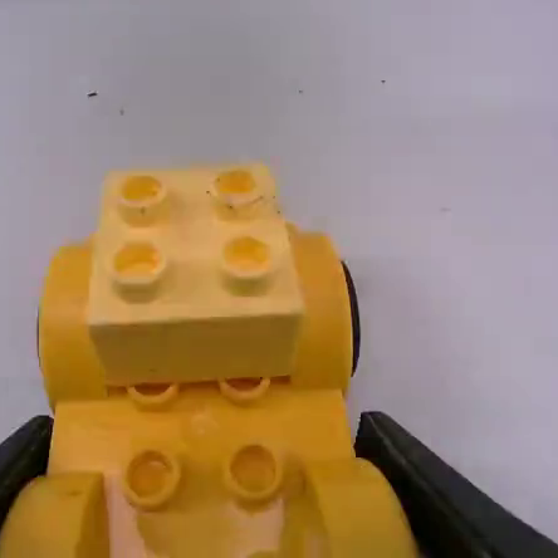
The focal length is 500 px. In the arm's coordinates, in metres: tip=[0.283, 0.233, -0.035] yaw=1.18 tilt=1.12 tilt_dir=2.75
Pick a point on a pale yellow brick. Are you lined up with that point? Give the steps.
Pale yellow brick: at (194, 230)
Going straight down, the gripper lands at: (214, 442)
Gap right in the image ≈ -0.004 m
Gap up in the image ≈ 0.024 m
Image right, in the arm's axes = (cos(yaw), sin(yaw)) = (cos(1.18), sin(1.18)) = (0.381, 0.925)
Image up, in the arm's axes = (-sin(yaw), cos(yaw)) = (-0.925, 0.381)
Move = gap right · image right + gap up · image up = -0.004 · (0.381, 0.925) + 0.024 · (-0.925, 0.381) = (-0.024, 0.005) m
New position = tip + move = (0.283, 0.233) + (-0.024, 0.005) = (0.259, 0.238) m
Length of the move = √((-0.024)² + 0.005²) = 0.025 m
Lined up (within 0.02 m)? 0.025 ≥ 0.02, so no
